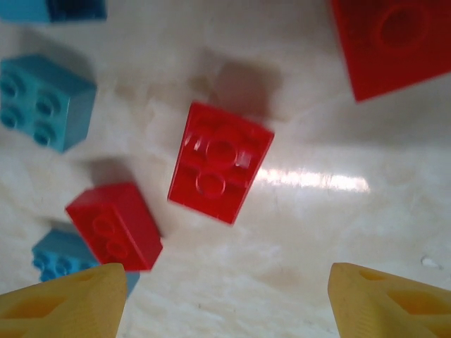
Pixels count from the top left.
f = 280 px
Which way, left or right, should the blue square block at pixel x=44, y=102 be dragged across the image to reach the red two-stud block at pixel x=220, y=162?
Right.
Image-space vertical direction needed to move the red two-stud block at pixel x=220, y=162 onto the blue square block at pixel x=44, y=102: up or down?
Up.
